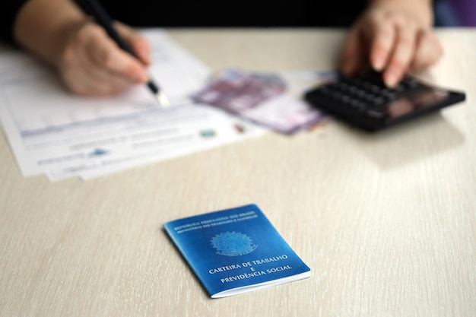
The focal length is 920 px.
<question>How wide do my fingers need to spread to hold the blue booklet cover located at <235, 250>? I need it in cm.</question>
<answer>Approximately 8.8 centimetres.</answer>
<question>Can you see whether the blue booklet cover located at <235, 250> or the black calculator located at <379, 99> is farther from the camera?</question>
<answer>The black calculator.</answer>
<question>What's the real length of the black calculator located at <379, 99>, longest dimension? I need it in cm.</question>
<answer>Approximately 18.5 centimetres.</answer>
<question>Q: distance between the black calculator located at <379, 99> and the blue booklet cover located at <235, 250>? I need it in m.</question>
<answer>Approximately 0.306 metres.</answer>
